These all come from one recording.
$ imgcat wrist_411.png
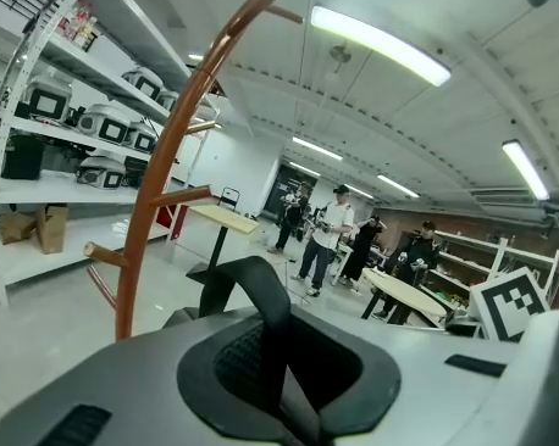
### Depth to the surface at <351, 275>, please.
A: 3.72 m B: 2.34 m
A

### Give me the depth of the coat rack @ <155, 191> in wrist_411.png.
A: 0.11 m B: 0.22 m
B

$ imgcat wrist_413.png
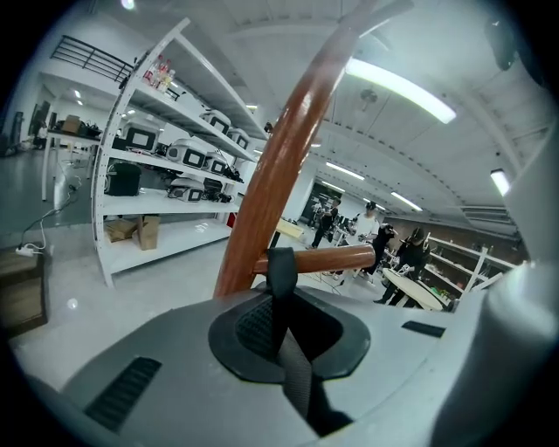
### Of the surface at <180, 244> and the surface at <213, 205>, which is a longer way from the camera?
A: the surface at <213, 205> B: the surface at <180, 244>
A

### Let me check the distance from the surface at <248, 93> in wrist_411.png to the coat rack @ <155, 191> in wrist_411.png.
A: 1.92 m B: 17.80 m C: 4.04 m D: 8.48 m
C

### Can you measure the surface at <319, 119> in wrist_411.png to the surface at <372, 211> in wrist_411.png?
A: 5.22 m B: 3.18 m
B

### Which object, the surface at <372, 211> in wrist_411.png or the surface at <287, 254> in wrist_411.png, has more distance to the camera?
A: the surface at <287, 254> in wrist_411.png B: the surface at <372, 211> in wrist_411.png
B

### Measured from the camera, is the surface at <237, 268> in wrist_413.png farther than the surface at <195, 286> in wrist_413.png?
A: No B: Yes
A

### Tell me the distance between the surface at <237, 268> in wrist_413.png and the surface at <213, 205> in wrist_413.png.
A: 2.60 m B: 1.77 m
B

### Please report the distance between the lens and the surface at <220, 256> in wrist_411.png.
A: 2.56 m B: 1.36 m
A

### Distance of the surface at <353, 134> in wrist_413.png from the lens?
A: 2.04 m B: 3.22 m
A

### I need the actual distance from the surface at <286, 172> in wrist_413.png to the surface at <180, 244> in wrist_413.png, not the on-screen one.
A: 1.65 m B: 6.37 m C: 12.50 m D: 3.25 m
A

